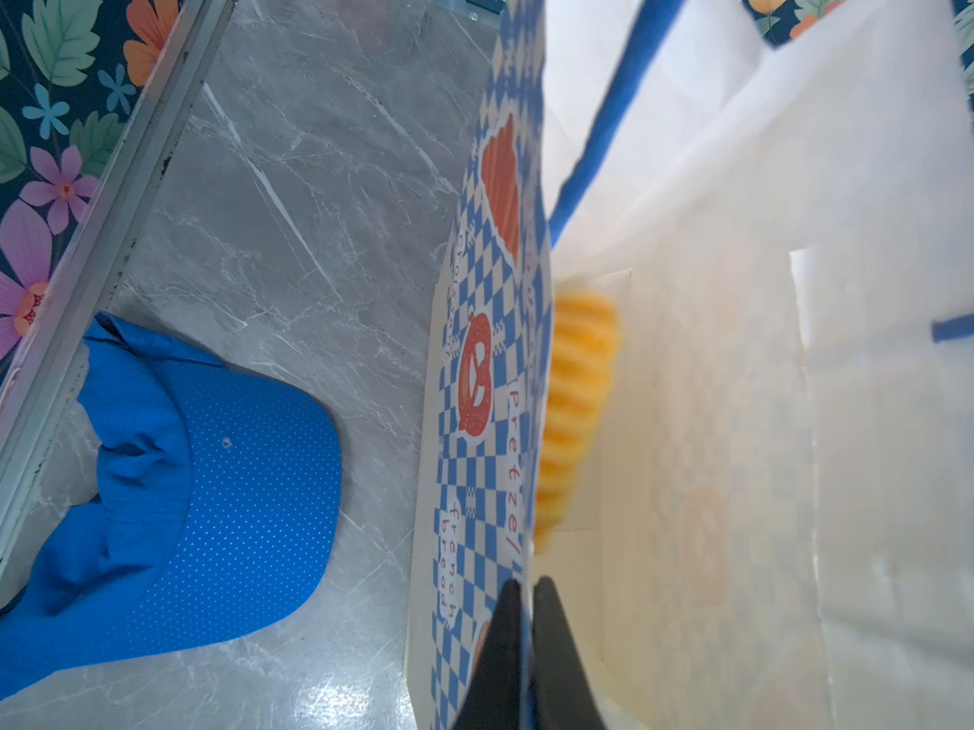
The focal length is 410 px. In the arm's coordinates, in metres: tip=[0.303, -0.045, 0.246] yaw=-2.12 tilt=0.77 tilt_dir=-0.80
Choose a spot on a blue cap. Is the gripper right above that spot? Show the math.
Blue cap: pixel (191, 505)
Where the gripper would land: (528, 605)
Gap right in the image ~ -0.161 m
Gap up in the image ~ 0.018 m
Image right, in the arm's axes = (cos(yaw), sin(yaw)) = (cos(-2.12), sin(-2.12)) = (-0.522, -0.853)
Image up, in the arm's axes = (-sin(yaw), cos(yaw)) = (0.853, -0.522)
Move = gap right * image right + gap up * image up = -0.161 * (-0.522, -0.853) + 0.018 * (0.853, -0.522) = (0.099, 0.128) m
New position = tip + move = (0.303, -0.045) + (0.099, 0.128) = (0.402, 0.083) m
Length of the move = sqrt(0.099**2 + 0.128**2) = 0.162 m
Lined up (within 0.02 m)? 0.162 >= 0.02, so no
